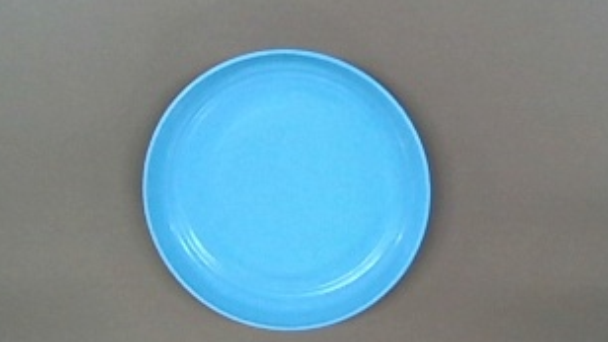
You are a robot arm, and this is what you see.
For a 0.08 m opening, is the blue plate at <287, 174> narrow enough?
nope
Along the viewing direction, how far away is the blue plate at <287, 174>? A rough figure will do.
around 0.54 m
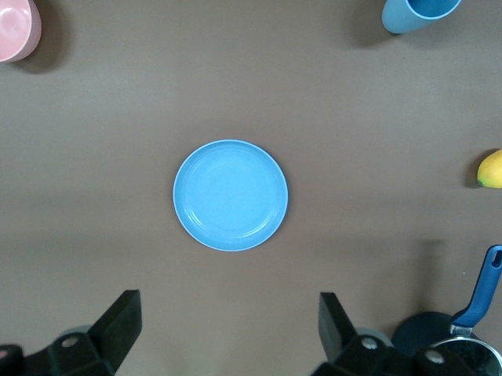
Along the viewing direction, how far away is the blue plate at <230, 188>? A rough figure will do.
around 0.54 m
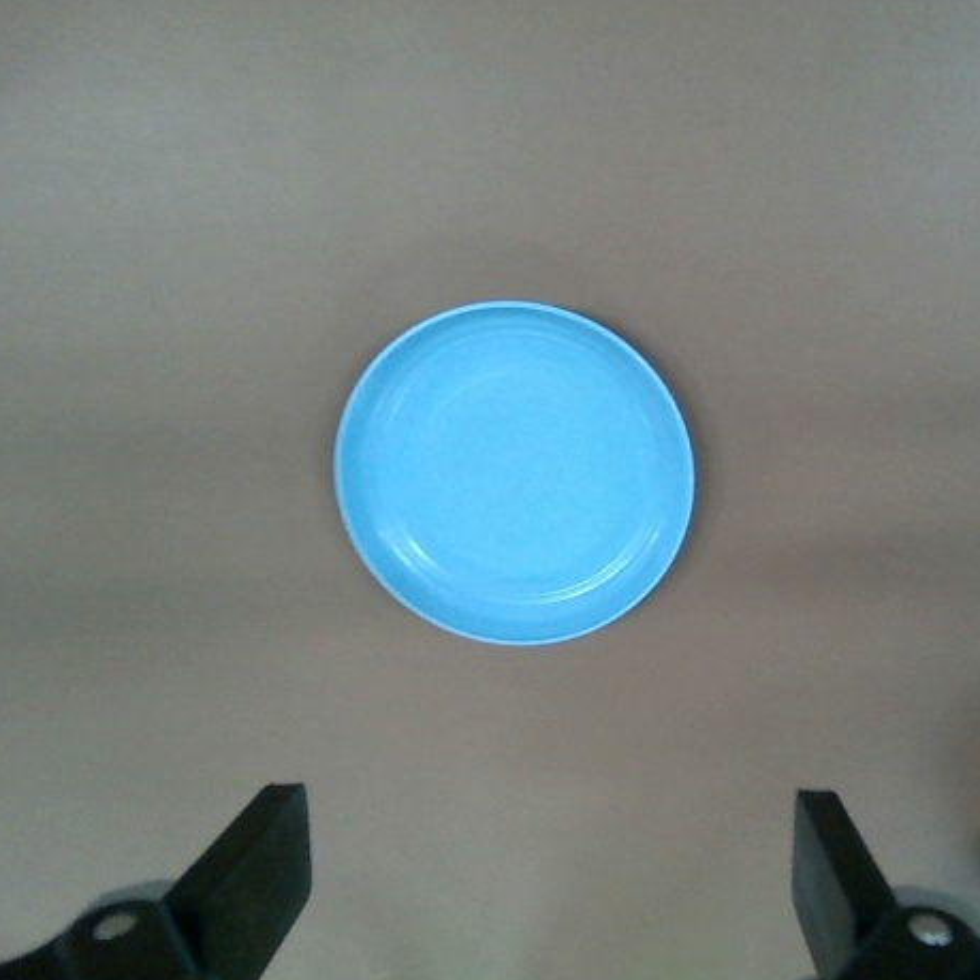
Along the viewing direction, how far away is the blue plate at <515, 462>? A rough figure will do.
around 0.47 m
